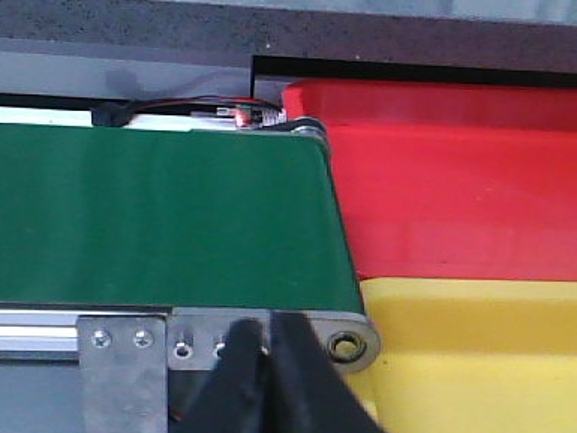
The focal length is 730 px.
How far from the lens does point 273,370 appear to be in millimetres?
96

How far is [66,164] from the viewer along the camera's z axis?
1.216 ft

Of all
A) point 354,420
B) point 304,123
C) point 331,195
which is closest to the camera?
point 354,420

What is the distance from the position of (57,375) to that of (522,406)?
8.52 inches

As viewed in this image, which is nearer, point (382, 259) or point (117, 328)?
point (117, 328)

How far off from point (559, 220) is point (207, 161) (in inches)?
10.02

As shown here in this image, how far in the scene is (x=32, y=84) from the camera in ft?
1.91

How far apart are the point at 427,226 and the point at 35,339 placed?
0.891 feet

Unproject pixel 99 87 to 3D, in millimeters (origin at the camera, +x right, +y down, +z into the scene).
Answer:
(-153, -104, 586)

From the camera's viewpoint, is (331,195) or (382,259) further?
(382,259)

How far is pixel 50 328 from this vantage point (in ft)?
0.93

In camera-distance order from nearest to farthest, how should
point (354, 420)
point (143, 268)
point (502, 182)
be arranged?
point (354, 420) → point (143, 268) → point (502, 182)

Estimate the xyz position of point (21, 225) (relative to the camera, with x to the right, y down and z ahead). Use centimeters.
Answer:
(-11.7, 0.4, 32.2)

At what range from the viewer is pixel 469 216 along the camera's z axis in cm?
49.3

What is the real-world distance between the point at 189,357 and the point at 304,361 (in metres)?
0.20

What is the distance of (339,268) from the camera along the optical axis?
1.027 feet

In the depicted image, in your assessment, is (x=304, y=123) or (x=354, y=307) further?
(x=304, y=123)

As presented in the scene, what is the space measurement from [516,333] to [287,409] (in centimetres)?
30.7

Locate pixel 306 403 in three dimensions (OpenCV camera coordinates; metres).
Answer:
(0.002, 0.022, 0.088)

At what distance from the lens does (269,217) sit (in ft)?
1.12

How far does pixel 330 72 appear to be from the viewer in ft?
1.92

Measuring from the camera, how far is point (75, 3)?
1.725 ft
